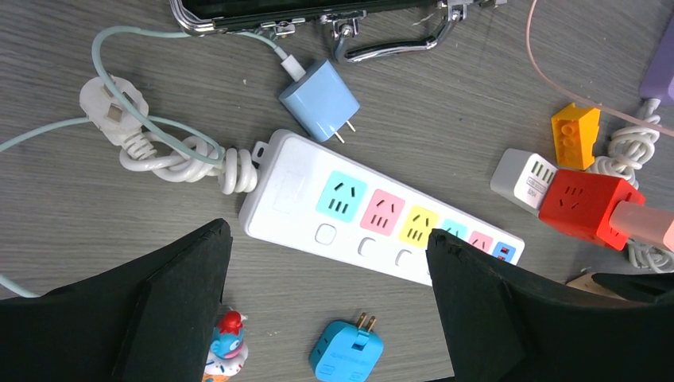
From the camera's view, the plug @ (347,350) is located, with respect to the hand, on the right.
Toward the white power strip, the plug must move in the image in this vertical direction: up.
